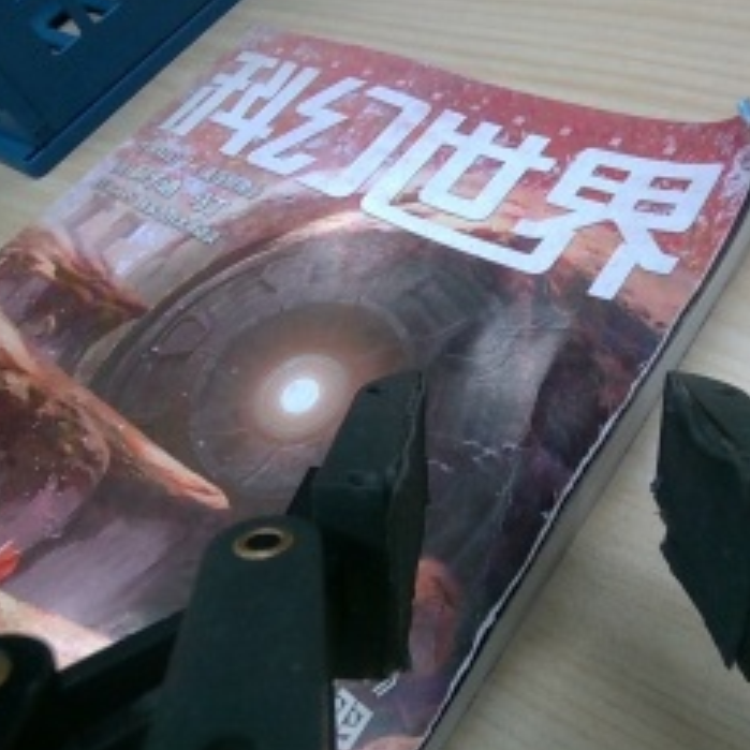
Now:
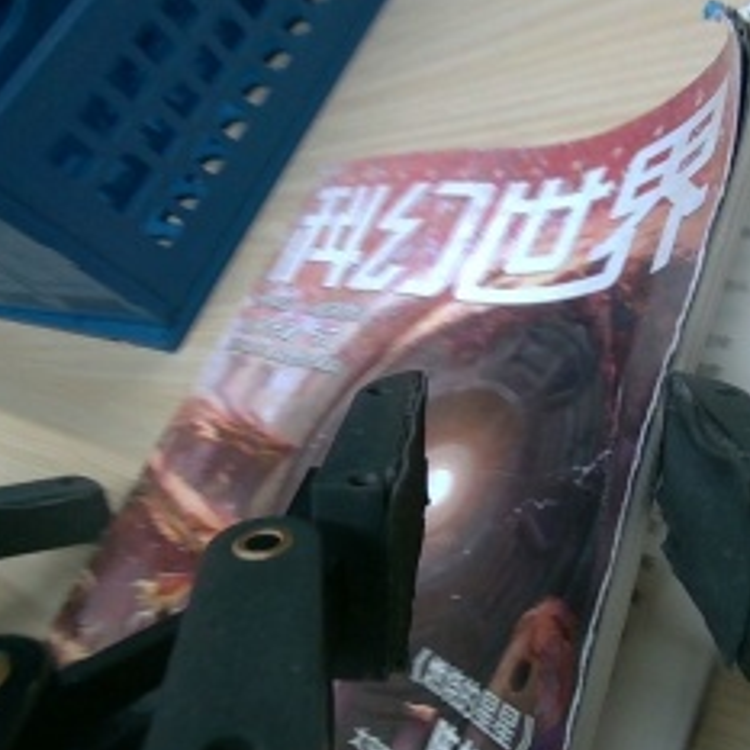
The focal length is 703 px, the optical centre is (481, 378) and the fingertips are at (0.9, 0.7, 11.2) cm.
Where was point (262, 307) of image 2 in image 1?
[144, 154]
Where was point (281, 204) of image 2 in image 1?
[196, 53]
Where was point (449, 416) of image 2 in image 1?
[330, 328]
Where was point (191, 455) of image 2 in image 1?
[19, 288]
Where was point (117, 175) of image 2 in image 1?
out of view
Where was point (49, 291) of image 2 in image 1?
out of view
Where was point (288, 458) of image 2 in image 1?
[134, 319]
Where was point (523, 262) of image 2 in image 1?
[441, 196]
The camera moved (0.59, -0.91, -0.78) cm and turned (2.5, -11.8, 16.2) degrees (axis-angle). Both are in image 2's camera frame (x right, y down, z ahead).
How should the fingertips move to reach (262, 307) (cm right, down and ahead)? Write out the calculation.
Same point in image 1: (144, 154)
Lens distortion: small
Without the rotation = (144, 154) rotated by (-2.5, 11.8, -16.2) degrees = (269, 277)
Shift in y = 277 - 307 = -30 px
Pixels from centre = 277 - 378 = -101 px
Depth = (focal length × move down - pixels from centre × move ahead) / shift = (703 × (-0.91) - (-101) × (-0.78)) / (-30) = (-639.73 - 78.78) / (-30) = -718.51 / (-30) = 24.0 cm
Right of the camera = (x - centre x) × depth / focal length = (262 - 481) × 24.0 / 703 = -7.5 cm
Down from the camera = (y - centre y) × depth / focal length = (307 - 378) × 24.0 / 703 = -2.4 cm
Offset = (right, down, depth) - fingertips = (-7.5, -2.4, 24.0) - (0.9, 0.7, 11.2) = (-8.4, -3.1, 12.8) cm
Between the fingers? no
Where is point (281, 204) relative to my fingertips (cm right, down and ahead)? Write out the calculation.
Same point in image 1: (196, 53)
Lens distortion: small
Without the rotation = (196, 53) rotated by (-2.5, 11.8, -16.2) degrees = (288, 175)
Shift in y = 175 - 204 = -29 px
Pixels from centre = 175 - 378 = -203 px
Depth = (focal length × move down - pixels from centre × move ahead) / shift = (703 × (-0.91) - (-203) × (-0.78)) / (-29) = (-639.73 - 158.34) / (-29) = -798.07 / (-29) = 27.5 cm
Right of the camera = (x - centre x) × depth / focal length = (281 - 481) × 27.5 / 703 = -7.8 cm
Down from the camera = (y - centre y) × depth / focal length = (204 - 378) × 27.5 / 703 = -6.8 cm
Offset = (right, down, depth) - fingertips = (-7.8, -6.8, 27.5) - (0.9, 0.7, 11.2) = (-8.7, -7.5, 16.3) cm
Between the fingers? no
